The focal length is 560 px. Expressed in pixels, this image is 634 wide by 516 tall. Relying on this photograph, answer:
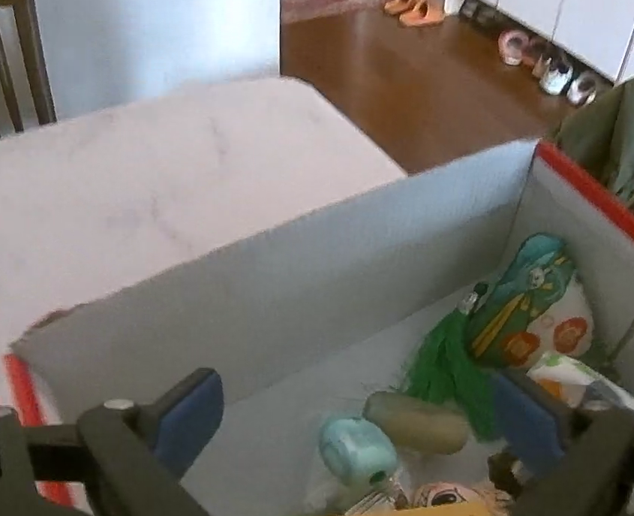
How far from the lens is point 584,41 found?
1.762 meters

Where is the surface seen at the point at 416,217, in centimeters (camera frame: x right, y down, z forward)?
(4.9, -2.0, 27.4)

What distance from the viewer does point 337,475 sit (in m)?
0.225

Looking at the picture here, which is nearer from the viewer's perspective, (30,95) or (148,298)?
(148,298)

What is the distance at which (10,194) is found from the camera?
0.403 m

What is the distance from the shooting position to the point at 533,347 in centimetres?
28.0

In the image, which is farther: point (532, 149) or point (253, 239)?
point (532, 149)

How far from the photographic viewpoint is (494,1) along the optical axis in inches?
82.47

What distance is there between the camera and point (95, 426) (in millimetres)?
94

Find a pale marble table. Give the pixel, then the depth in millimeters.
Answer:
(0, 217), 386 millimeters

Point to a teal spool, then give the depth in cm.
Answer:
(358, 451), 22.2 cm

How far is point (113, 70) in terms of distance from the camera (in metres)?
1.129

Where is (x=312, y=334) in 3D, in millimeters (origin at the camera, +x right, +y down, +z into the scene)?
(-3, 40, 289)

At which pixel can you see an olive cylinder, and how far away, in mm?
(420, 421), 249 mm

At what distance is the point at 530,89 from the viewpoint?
2.010m

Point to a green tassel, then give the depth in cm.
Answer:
(446,363), 29.9 cm

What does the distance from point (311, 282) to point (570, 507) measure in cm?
20.2

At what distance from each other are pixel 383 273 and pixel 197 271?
10.7 cm

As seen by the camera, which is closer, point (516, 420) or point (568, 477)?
point (568, 477)

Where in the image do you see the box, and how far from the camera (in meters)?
[300, 254], 0.247 meters

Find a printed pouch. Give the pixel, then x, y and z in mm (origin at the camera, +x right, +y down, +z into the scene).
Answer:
(533, 315), at (112, 30, 276)

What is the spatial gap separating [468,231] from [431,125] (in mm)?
1591

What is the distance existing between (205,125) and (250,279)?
0.871ft
